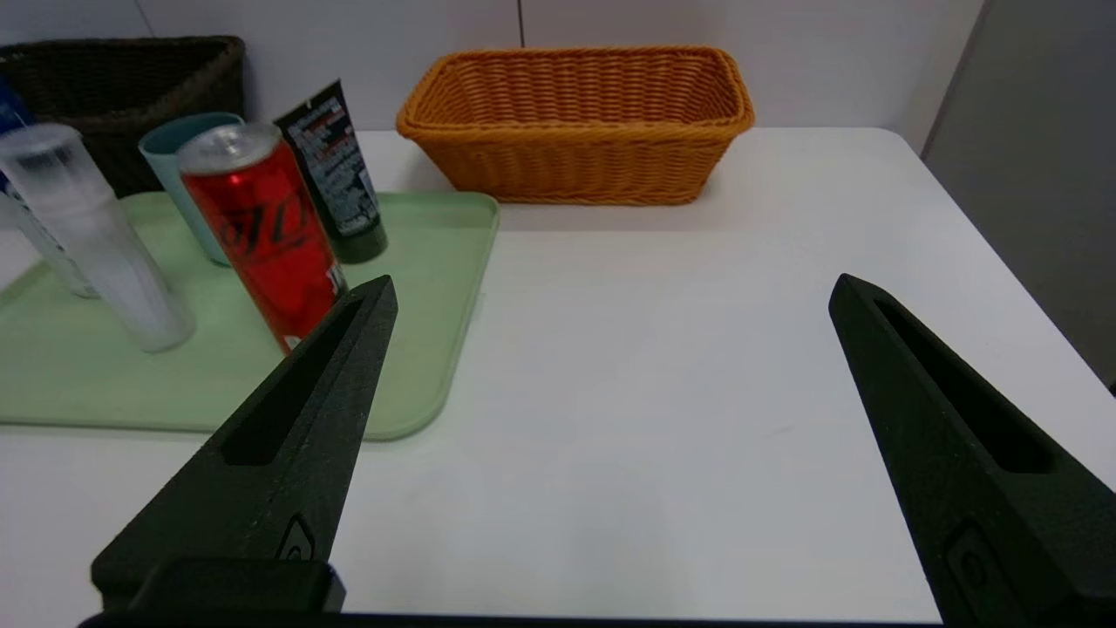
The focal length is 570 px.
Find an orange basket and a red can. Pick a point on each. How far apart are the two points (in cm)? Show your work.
Orange basket: at (595, 155), depth ≈ 45.8 cm
Red can: at (238, 167), depth ≈ 28.1 cm
Gap across the image ≈ 19.7 cm
Depth gap = 45.8 - 28.1 = 17.7 cm
Total distance = √(gap across the image² + depth gap²) = √(19.7² + 17.7²) = 26.5 cm
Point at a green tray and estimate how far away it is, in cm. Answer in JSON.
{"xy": [79, 378], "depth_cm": 37.8}
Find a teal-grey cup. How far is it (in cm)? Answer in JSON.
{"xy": [164, 140], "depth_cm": 42.5}
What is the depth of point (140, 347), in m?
0.387
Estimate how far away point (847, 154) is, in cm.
55.4
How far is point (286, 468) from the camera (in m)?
0.072
